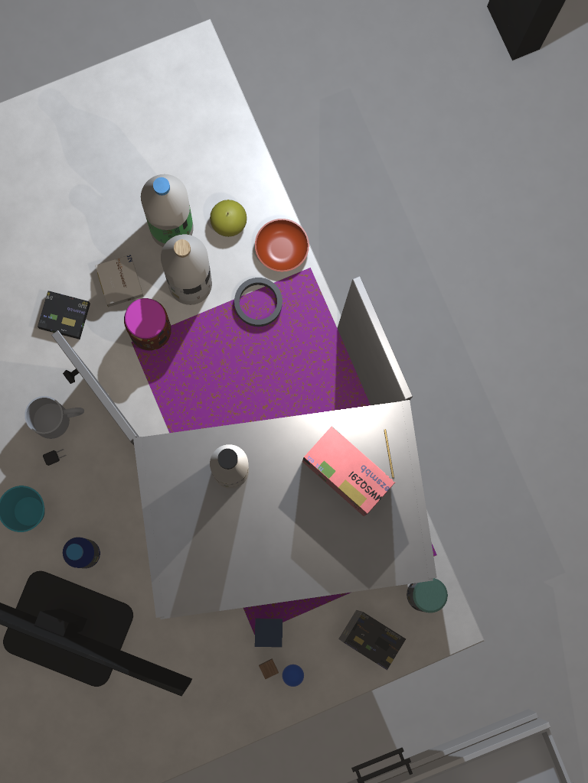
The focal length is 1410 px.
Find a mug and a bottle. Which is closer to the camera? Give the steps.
Mug: pixel (49, 417), depth ~ 280.2 cm
Bottle: pixel (229, 466), depth ~ 210.0 cm
Comparison: 210.0 < 280.2
Closer: bottle
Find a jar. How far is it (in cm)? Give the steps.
Location: (148, 324)
Endpoints: (128, 333), (167, 314)
Size in the image = sqrt((167 - 128)**2 + (333 - 314)**2) = 43 px
Physical size ~ 8.3 cm
Distance = focal length * physical size / size in the image = 1410 * 8.3 / 43 = 272.2 cm
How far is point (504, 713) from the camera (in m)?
3.654
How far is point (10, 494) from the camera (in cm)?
271.0
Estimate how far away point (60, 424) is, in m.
2.711
